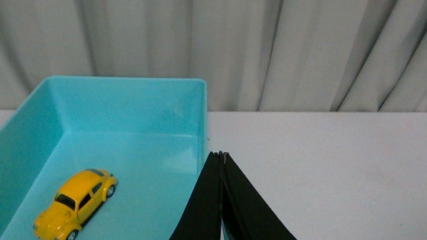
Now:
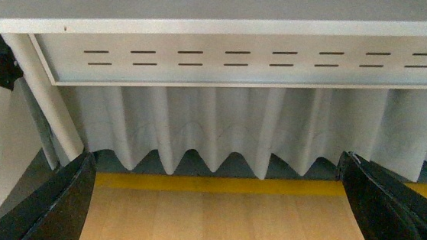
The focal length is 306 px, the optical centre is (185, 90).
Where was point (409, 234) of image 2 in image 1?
on the gripper
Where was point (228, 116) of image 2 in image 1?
hidden
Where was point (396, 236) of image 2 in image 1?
on the gripper
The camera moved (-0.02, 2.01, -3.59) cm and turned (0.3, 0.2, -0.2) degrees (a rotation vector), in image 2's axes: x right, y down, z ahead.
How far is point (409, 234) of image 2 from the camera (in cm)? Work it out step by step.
Same point in image 1: it moves with the camera, so can't triangulate
Depth by eye ≈ 7.2 cm
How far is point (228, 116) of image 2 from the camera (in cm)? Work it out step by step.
Same point in image 1: hidden, so can't triangulate
Depth by eye ≈ 71.7 cm
